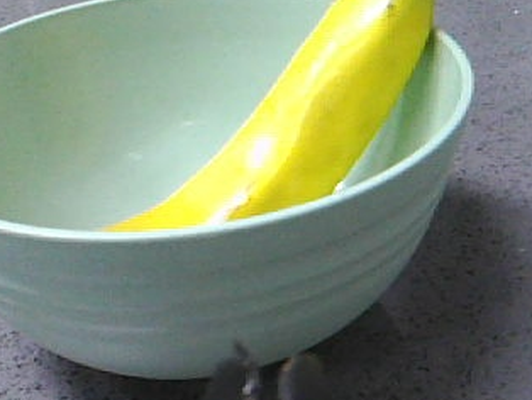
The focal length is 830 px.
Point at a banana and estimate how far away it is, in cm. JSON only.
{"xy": [331, 99], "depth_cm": 29.4}
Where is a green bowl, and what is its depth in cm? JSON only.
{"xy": [53, 127], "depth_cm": 35.6}
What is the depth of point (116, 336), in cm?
22.7
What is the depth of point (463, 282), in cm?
33.0
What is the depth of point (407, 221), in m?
0.239
